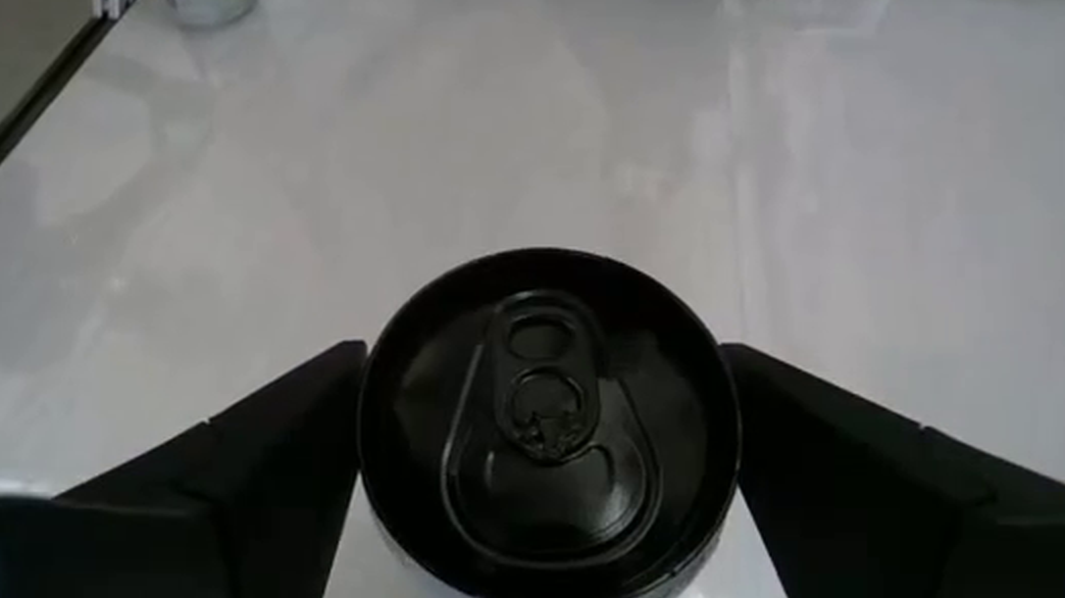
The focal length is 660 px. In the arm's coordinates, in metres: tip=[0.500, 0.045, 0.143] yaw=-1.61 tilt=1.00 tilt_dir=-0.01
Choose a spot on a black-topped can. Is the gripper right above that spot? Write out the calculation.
Black-topped can: at (549, 407)
Spot straight below the gripper: (548, 369)
Offset right in the picture: about -0.001 m
Offset up in the picture: about -0.012 m
Picture right, in the arm's axes = (cos(yaw), sin(yaw)) = (cos(-1.61), sin(-1.61)) = (-0.039, -0.999)
Picture up, in the arm's axes = (-sin(yaw), cos(yaw)) = (0.999, -0.039)
Move = offset right * picture right + offset up * picture up = -0.001 * (-0.039, -0.999) + (-0.012) * (0.999, -0.039) = (-0.012, 0.001) m
Target = tip + move = (0.500, 0.045) + (-0.012, 0.001) = (0.488, 0.046) m
Length of the move = sqrt((-0.012)^2 + 0.001^2) = 0.012 m
Lined up (within 0.02 m)? 0.012 < 0.02, so yes
